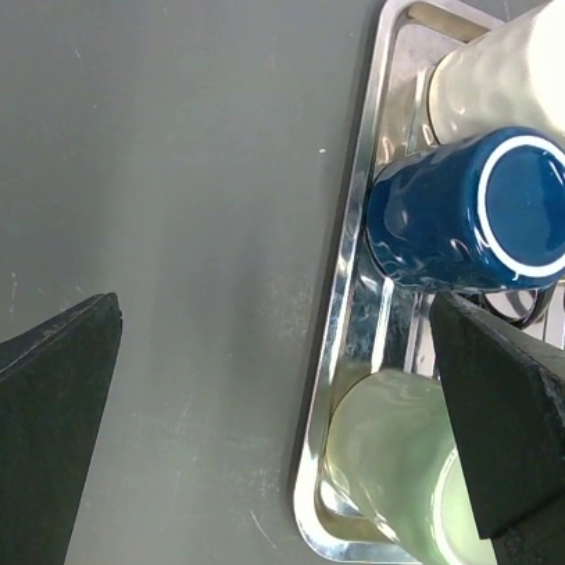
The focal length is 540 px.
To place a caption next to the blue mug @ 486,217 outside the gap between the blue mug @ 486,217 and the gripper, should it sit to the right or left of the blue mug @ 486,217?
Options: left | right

right

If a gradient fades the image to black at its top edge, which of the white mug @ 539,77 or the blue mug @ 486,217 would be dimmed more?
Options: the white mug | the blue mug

the white mug

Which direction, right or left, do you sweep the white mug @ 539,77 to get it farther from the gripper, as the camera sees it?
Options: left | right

right

